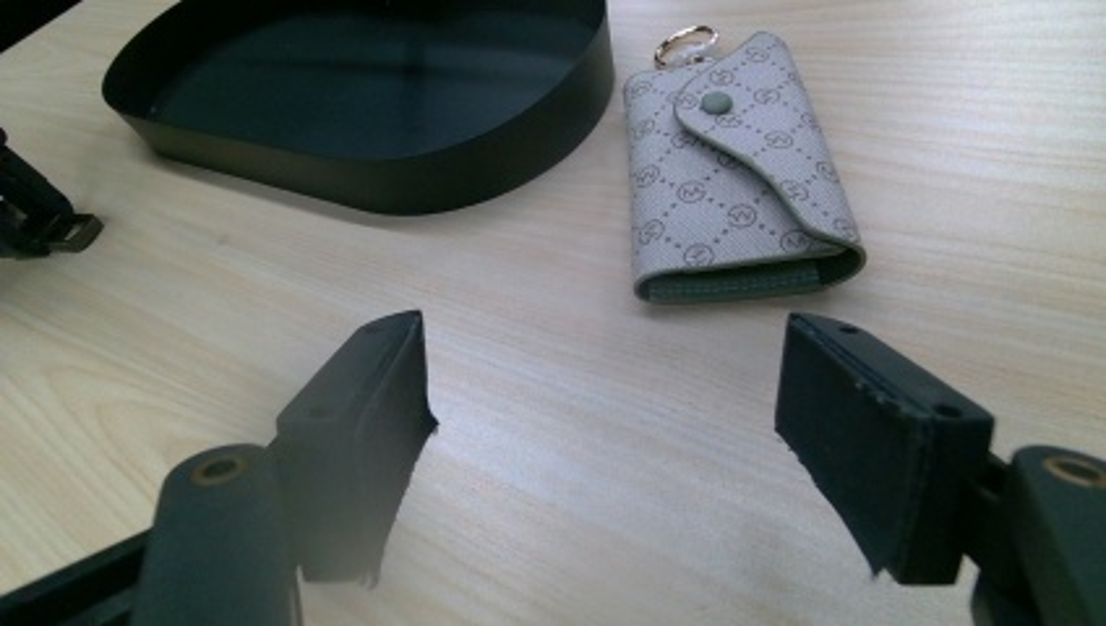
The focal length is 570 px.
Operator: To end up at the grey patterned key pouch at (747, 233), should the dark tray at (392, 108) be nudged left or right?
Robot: right
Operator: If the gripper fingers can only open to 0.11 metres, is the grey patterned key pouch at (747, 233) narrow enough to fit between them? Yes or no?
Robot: yes
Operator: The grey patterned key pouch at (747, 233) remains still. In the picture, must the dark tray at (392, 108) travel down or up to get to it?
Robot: down
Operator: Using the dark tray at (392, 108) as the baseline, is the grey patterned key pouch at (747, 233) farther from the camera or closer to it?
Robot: closer
